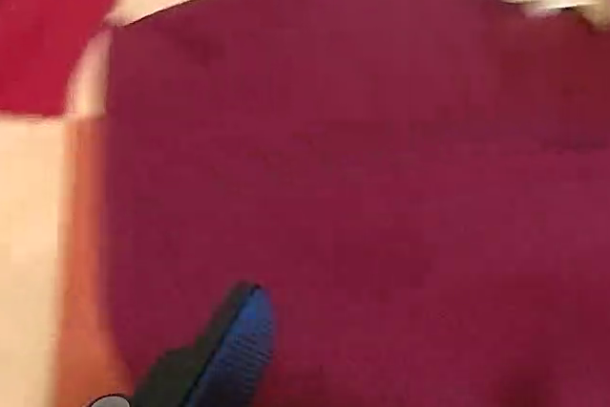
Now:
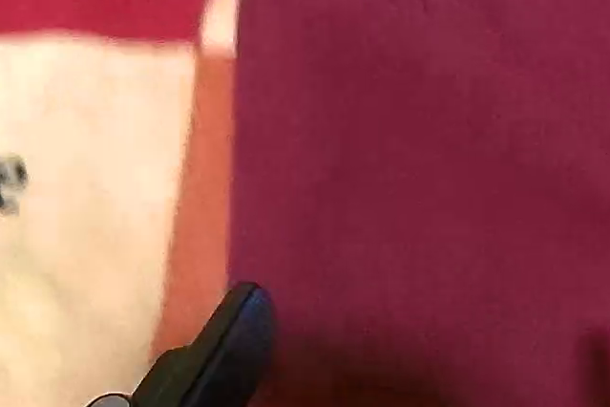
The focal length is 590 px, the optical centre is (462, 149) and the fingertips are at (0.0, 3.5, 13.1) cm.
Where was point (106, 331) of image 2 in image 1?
[15, 371]
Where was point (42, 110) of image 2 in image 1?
out of view
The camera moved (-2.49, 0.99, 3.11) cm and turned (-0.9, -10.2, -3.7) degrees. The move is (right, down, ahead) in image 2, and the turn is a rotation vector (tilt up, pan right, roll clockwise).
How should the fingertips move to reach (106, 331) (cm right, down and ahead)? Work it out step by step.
Match in image 1: (15, 371)
Lens distortion: too large to triangulate
Depth by eye ≈ 12.9 cm
Right of the camera ≈ -9.3 cm
Down from the camera ≈ 4.8 cm
From the fingertips = (right, down, depth) - fingertips = (-9.3, 4.8, 12.9) - (0.0, 3.5, 13.1) = (-9.3, 1.3, -0.2) cm
Would closing now pinch that exact spot? no
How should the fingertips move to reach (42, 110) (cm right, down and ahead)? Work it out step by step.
Match in image 1: out of view, so can't triangulate
Depth by eye ≈ 15.7 cm
Right of the camera ≈ -13.7 cm
Down from the camera ≈ -1.3 cm
From the fingertips = (right, down, depth) - fingertips = (-13.7, -1.3, 15.7) - (0.0, 3.5, 13.1) = (-13.7, -4.8, 2.6) cm
Would closing now pinch that exact spot? no
